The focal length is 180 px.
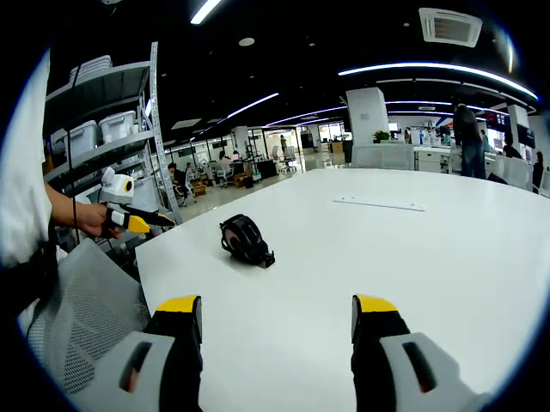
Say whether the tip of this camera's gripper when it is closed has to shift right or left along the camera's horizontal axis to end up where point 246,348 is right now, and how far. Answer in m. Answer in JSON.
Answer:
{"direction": "left", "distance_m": 0.041}

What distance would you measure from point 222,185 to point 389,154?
5.009m

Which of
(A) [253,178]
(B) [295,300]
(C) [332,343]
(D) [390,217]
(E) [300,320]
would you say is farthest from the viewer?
(A) [253,178]

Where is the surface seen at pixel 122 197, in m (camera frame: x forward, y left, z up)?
(0.283, 0.332, 0.030)

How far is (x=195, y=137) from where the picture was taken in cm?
513.6

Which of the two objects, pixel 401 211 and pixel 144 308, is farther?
pixel 401 211

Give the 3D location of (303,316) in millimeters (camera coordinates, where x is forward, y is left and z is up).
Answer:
(200, -32, -131)

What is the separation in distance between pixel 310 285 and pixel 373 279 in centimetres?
9.5

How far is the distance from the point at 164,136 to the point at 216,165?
2.080 m

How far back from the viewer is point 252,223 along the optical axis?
0.329 m

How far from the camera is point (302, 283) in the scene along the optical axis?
0.848 feet

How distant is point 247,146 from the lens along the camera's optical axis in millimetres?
5237

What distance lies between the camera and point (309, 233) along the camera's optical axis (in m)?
0.404

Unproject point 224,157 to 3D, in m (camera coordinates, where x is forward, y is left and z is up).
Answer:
(5.287, 1.644, 1.688)

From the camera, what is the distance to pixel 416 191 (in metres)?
0.506

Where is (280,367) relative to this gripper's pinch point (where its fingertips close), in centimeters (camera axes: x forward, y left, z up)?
(1.1, 0.1, -9.9)

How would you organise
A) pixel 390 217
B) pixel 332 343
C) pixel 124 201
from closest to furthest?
pixel 332 343 < pixel 124 201 < pixel 390 217

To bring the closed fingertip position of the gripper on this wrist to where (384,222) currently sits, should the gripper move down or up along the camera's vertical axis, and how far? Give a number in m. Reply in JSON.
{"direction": "up", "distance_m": 0.037}

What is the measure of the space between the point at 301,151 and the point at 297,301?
5344 mm

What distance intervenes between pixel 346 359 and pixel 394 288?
122mm

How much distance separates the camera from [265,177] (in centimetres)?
500.8

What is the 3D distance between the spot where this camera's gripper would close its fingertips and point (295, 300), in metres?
0.121

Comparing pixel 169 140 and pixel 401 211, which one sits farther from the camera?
pixel 169 140

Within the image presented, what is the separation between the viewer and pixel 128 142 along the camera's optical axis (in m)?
0.727

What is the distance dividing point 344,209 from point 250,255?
302 millimetres

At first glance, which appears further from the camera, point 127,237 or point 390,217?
point 127,237

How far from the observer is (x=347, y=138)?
196.98 inches
